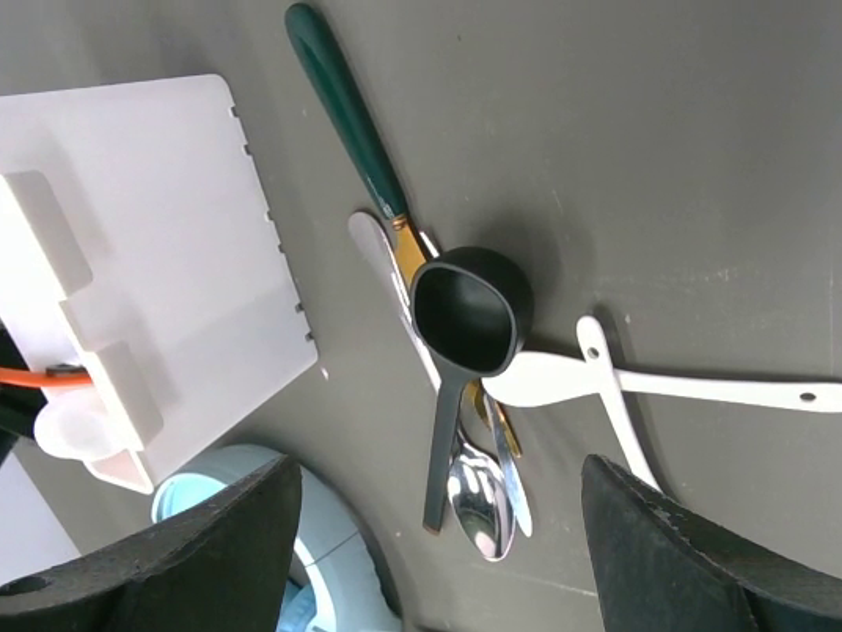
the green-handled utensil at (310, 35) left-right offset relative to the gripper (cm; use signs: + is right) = -4.8
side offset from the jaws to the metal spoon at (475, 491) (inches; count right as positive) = +0.5
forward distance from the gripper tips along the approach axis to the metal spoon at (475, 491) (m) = 0.066
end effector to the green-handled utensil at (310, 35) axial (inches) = 6.1
